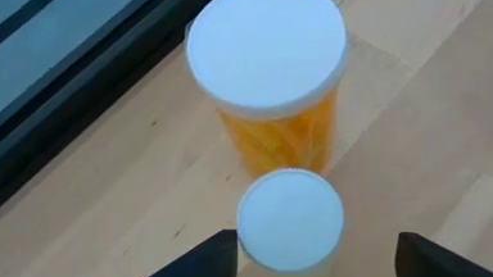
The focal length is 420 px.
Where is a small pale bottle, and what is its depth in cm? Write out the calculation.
Location: (289, 231)
Edges: (238, 210), (338, 243)
Size in pixels = √((338 - 238)² + (243 - 210)²) = 105 px
Actual size ≈ 2.6 cm
Depth = focal length · actual size / size in pixels = 420 · 2.6 / 105 = 10.4 cm
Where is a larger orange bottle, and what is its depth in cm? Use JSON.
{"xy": [268, 75], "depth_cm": 11.3}
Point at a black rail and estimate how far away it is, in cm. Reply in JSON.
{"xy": [21, 139], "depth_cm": 17.2}
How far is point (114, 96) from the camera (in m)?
0.194
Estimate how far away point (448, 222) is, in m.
0.160
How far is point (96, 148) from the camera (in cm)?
18.6
